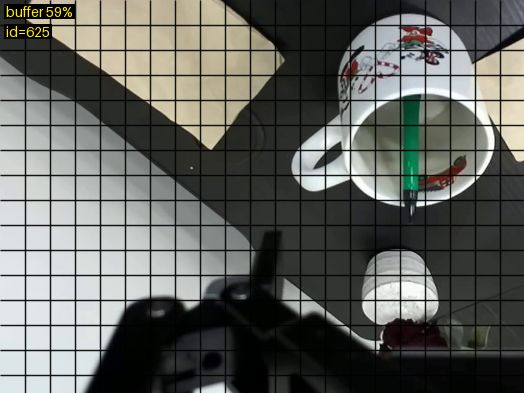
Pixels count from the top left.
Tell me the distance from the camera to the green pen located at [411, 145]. Roughly 12.4 inches from the viewpoint.
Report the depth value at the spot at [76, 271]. Maybe 17.7 inches.
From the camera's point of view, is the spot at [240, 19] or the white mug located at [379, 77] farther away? I think the spot at [240, 19].
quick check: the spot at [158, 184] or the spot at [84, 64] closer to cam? It looks like the spot at [84, 64] is nearer.
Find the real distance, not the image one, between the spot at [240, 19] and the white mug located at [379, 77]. roughly 4.7 inches
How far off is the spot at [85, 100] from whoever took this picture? Somewhere near 15.8 inches.
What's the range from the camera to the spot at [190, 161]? Maybe 17.0 inches.
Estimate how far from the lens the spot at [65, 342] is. I'd say 16.2 inches.
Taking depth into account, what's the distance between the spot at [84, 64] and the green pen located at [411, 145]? About 10.2 inches apart.
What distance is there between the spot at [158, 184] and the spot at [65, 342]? That's roughly 7.4 inches.
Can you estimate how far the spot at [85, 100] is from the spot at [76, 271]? Around 6.2 inches, point to point.
